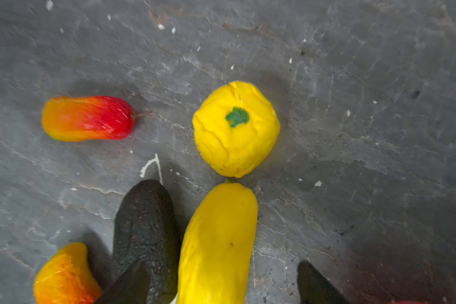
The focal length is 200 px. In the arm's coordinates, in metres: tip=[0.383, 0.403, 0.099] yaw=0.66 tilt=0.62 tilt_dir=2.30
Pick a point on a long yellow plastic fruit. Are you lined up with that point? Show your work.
Long yellow plastic fruit: pixel (218, 242)
Going straight down, the gripper lands at: (227, 246)
Error right in the image ≈ -0.007 m
Error up in the image ≈ 0.003 m
Image right, in the arm's axes = (cos(yaw), sin(yaw)) = (cos(0.66), sin(0.66)) = (0.790, 0.613)
Image up, in the arm's axes = (-sin(yaw), cos(yaw)) = (-0.613, 0.790)
Move = error right × image right + error up × image up = -0.007 × (0.790, 0.613) + 0.003 × (-0.613, 0.790) = (-0.007, -0.002) m
New position = tip + move = (0.383, 0.403) + (-0.007, -0.002) = (0.376, 0.401) m
Distance to move = √((-0.007)² + (-0.002)²) = 0.007 m
Lined up (within 0.02 m)? 0.007 < 0.02, so yes
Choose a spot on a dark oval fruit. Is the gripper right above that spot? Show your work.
Dark oval fruit: pixel (146, 239)
Going straight down, the gripper lands at: (227, 246)
Error right in the image ≈ -0.062 m
Error up in the image ≈ 0.000 m
Image right, in the arm's axes = (cos(yaw), sin(yaw)) = (cos(0.66), sin(0.66)) = (0.790, 0.613)
Image up, in the arm's axes = (-sin(yaw), cos(yaw)) = (-0.613, 0.790)
Move = error right × image right + error up × image up = -0.062 × (0.790, 0.613) + 0.000 × (-0.613, 0.790) = (-0.049, -0.038) m
New position = tip + move = (0.383, 0.403) + (-0.049, -0.038) = (0.334, 0.365) m
Distance to move = √((-0.049)² + (-0.038)²) = 0.062 m
Lined up (within 0.02 m)? 0.062 ≥ 0.02, so no
